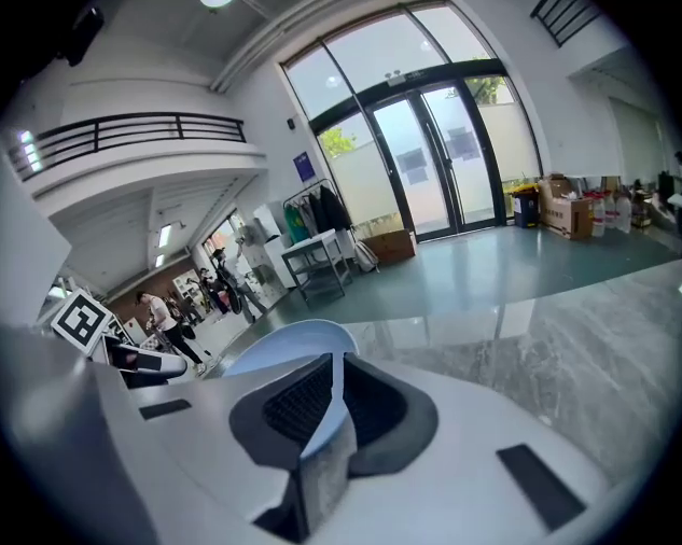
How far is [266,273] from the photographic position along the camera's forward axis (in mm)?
3120

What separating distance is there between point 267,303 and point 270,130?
130.36 inches

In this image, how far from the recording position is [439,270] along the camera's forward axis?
160.6cm

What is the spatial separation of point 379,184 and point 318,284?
1.81 m

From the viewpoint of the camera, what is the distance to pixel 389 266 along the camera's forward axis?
2173 mm

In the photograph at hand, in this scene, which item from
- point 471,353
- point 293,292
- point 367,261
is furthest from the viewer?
point 293,292

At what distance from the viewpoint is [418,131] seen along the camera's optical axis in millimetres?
1792

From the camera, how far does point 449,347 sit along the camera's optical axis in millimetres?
198

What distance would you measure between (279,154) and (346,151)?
3.711 feet

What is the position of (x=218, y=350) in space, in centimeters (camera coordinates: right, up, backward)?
(-203.7, -129.4, -215.9)

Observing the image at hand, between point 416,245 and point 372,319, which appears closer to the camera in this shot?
point 372,319

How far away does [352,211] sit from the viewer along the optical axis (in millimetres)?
2688

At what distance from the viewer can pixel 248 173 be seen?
2352mm

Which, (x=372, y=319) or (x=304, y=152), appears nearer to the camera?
(x=372, y=319)

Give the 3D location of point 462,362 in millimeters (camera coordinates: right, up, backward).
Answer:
(162, -119, -170)

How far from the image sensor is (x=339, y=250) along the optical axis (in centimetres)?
203.1

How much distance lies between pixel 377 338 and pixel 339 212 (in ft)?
7.03
